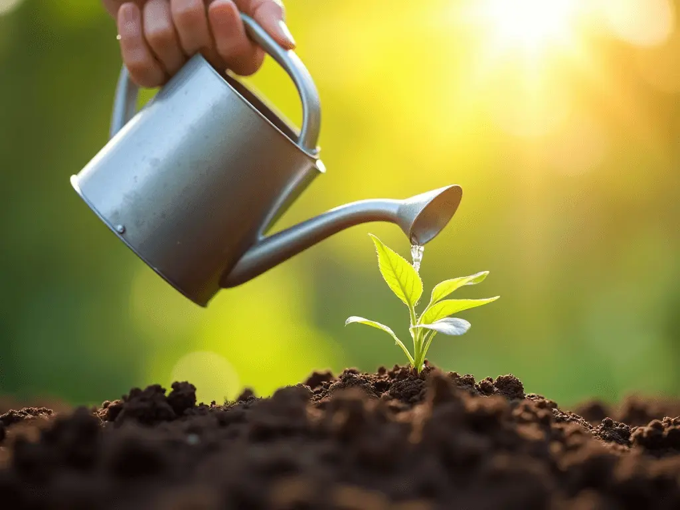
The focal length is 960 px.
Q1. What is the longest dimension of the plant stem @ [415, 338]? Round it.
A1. 3 cm

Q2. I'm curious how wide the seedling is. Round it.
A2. 7 cm

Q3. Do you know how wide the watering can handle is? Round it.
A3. 11 cm

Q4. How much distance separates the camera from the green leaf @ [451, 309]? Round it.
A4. 50 cm

